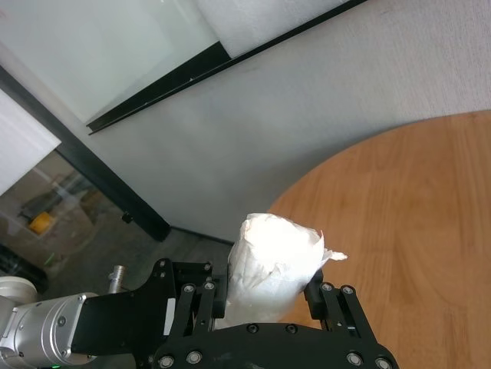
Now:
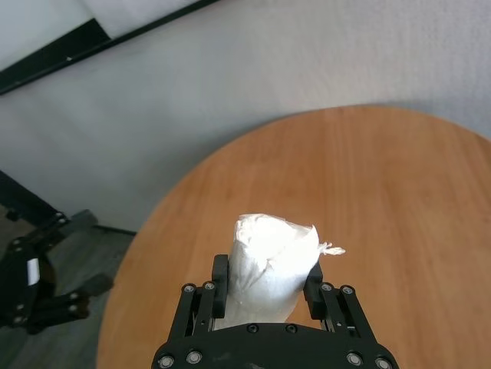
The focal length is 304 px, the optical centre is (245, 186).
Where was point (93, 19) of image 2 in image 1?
[218, 42]
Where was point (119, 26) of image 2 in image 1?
[240, 46]
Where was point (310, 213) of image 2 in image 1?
[440, 223]
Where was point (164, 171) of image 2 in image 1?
[264, 182]
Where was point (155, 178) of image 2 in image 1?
[254, 189]
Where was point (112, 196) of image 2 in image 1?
[211, 205]
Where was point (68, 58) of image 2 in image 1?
[191, 79]
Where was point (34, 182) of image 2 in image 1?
[145, 190]
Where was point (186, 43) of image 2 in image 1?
[301, 57]
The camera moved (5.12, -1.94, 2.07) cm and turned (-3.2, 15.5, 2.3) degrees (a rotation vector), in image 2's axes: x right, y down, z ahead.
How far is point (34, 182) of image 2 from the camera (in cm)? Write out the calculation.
In image 1: (145, 190)
Lens distortion: small
Without the rotation = (145, 190) rotated by (3.2, -15.5, -2.3) degrees = (42, 179)
Shift in x = 42 − 34 = 8 px, too small to triangulate
Depth ≈ 183.5 cm
